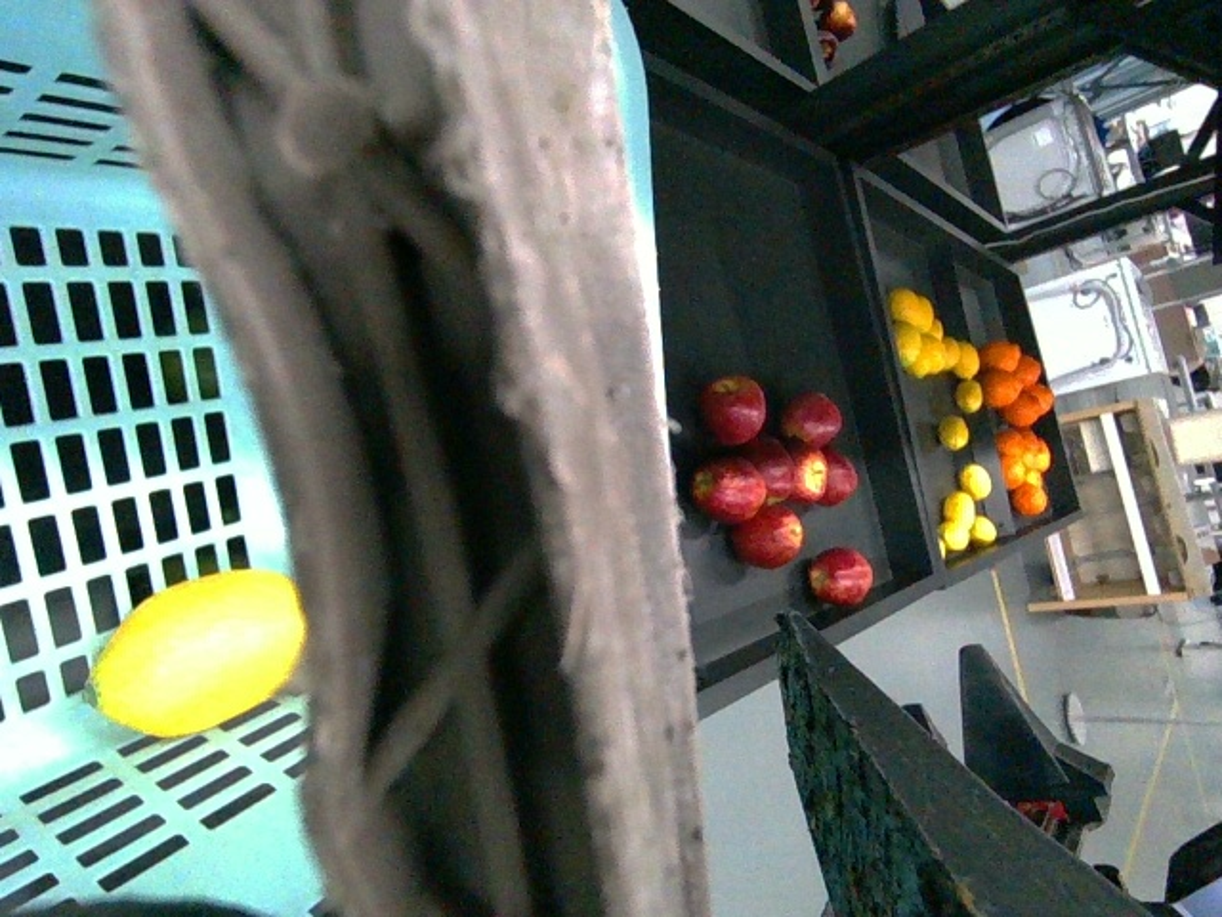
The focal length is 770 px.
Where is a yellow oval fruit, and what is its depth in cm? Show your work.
Location: (201, 648)
Opposite edges: (174, 584), (218, 727)
Apparent span = sqrt((218 - 174)**2 + (727 - 584)**2) = 150 px
Physical span ~ 5.9 cm
Distance from the camera = focal length * physical span / apparent span = 770 * 5.9 / 150 = 30.3 cm
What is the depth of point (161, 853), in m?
0.241
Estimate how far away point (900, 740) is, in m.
0.076
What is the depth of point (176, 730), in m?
0.290
